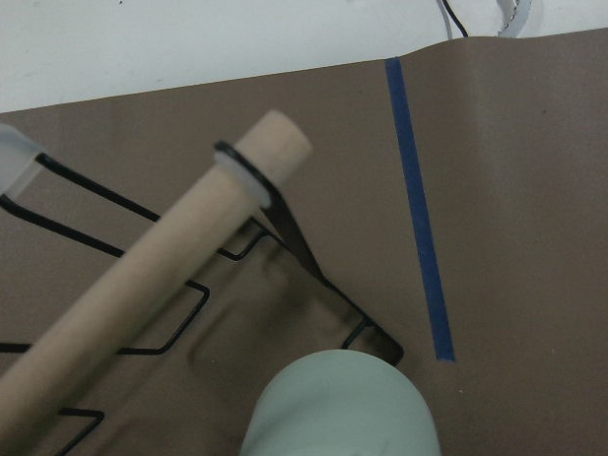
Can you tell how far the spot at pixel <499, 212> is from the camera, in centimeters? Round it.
I'd estimate 28 cm.
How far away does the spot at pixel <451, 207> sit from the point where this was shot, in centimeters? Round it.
28 cm.
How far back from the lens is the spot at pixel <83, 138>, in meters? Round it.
0.31 m or so.
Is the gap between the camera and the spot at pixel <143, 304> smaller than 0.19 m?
Yes
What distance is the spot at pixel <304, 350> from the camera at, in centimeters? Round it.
That's 26 cm.
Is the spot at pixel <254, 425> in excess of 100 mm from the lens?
Yes
